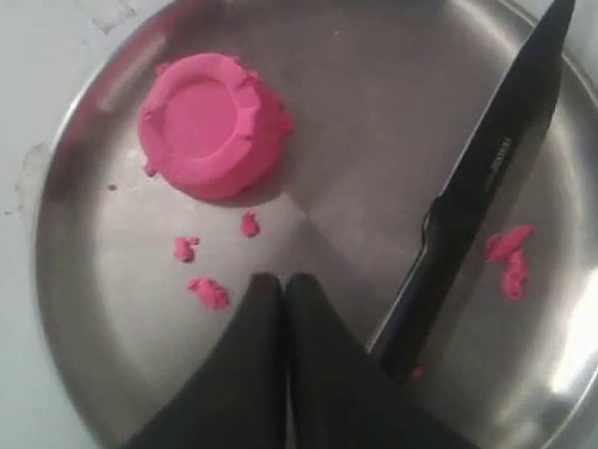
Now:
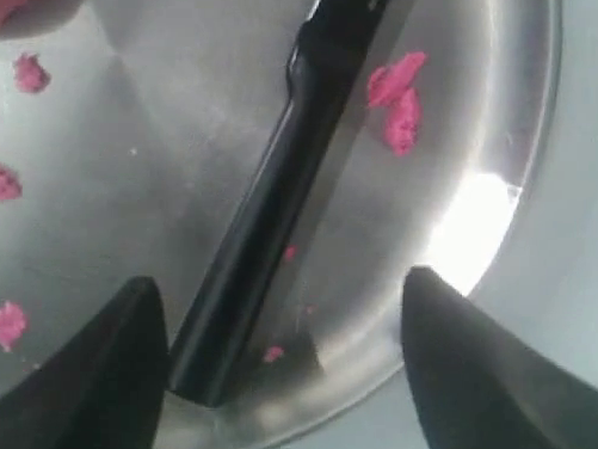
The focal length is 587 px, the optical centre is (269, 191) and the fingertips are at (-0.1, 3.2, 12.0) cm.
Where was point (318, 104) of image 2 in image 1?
[445, 251]
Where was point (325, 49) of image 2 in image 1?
[451, 214]
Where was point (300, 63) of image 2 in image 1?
[432, 222]
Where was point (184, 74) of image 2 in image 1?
[347, 230]
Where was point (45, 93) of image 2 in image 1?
[256, 239]
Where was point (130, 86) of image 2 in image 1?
[313, 236]
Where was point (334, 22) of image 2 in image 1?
[458, 197]
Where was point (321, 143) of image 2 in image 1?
[447, 281]
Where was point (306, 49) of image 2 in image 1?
[436, 214]
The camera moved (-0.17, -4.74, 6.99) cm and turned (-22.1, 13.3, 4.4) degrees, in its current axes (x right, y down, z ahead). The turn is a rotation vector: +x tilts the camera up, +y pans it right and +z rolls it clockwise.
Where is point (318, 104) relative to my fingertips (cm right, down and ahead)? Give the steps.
In image 1: (445, 251)
Lens distortion: small
Corrected for the turn = (445, 251) rotated by (22.1, -13.3, -4.4) degrees = (301, 13)
Disparity in y = 13 - 104 = -91 px
Pixels from centre = 13 - 191 = -178 px
Depth = (focal length * move down - pixels from centre * move ahead) / disparity = (587 * (-4.74) - (-178) * 6.99) / (-91) = (-2782.38 - (-1244.22)) / (-91) = -1538.16 / (-91) = 16.9 cm
Right of the camera = (x - centre x) * depth / focal length = (318 - 269) * 16.9 / 587 = 1.4 cm
Down from the camera = (y - centre y) * depth / focal length = (104 - 191) * 16.9 / 587 = -2.5 cm
Offset = (right, down, depth) - fingertips = (1.4, -2.5, 16.9) - (-0.1, 3.2, 12.0) = (1.5, -5.7, 4.9) cm
Between the fingers? no
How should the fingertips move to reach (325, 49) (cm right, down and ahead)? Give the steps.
In image 1: (451, 214)
Lens distortion: small
Corrected for the turn = (451, 214) rotated by (22.1, -13.3, -4.4) degrees = (307, -27)
Disparity in y = -27 - 49 = -76 px
Pixels from centre = -27 - 191 = -218 px
Depth = (focal length * move down - pixels from centre * move ahead) / disparity = (587 * (-4.74) - (-218) * 6.99) / (-76) = (-2782.38 - (-1523.82)) / (-76) = -1258.56 / (-76) = 16.6 cm
Right of the camera = (x - centre x) * depth / focal length = (325 - 269) * 16.6 / 587 = 1.6 cm
Down from the camera = (y - centre y) * depth / focal length = (49 - 191) * 16.6 / 587 = -4.0 cm
Offset = (right, down, depth) - fingertips = (1.6, -4.0, 16.6) - (-0.1, 3.2, 12.0) = (1.7, -7.2, 4.6) cm
Between the fingers? no
